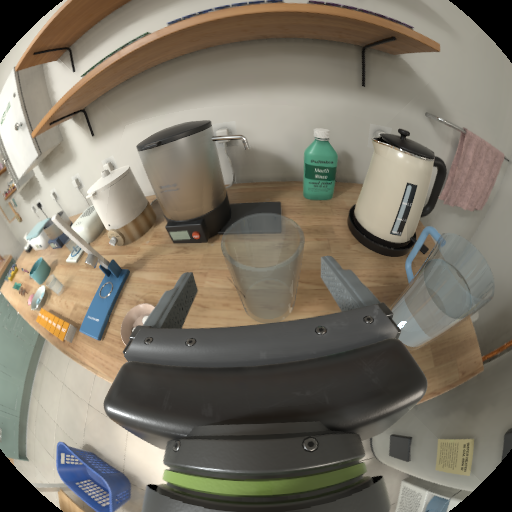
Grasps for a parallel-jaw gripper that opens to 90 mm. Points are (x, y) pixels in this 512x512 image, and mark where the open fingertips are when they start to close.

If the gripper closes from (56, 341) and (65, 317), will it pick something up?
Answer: Yes

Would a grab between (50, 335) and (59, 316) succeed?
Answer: Yes

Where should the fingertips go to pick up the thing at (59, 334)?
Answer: [[51, 336], [59, 315]]

